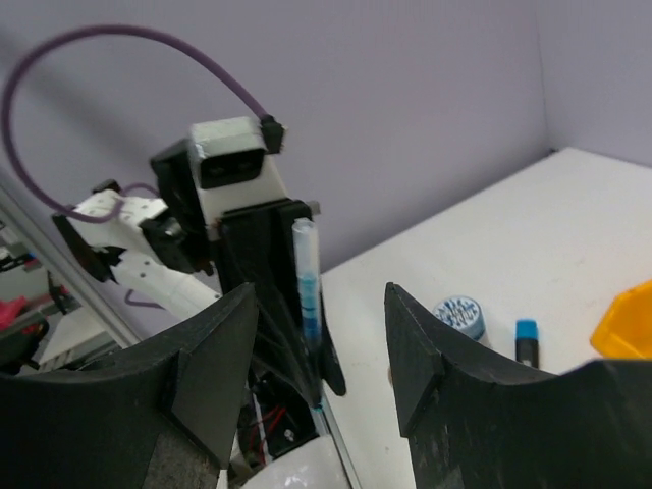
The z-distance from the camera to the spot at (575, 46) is 29.3 in.
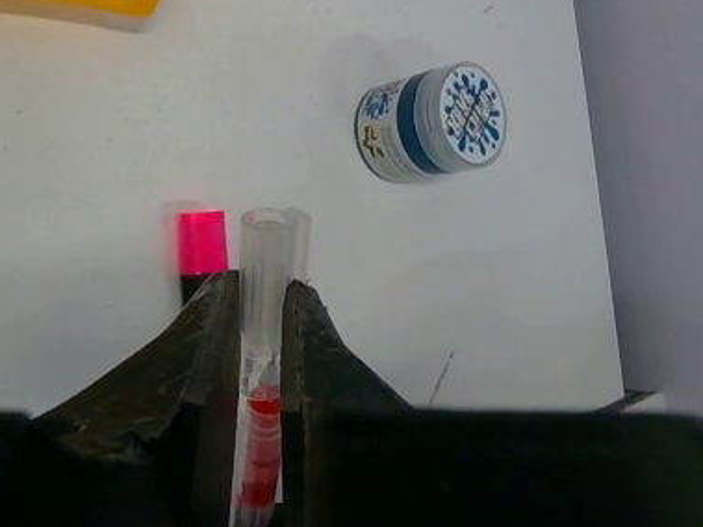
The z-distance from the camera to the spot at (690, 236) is 25.3 in.
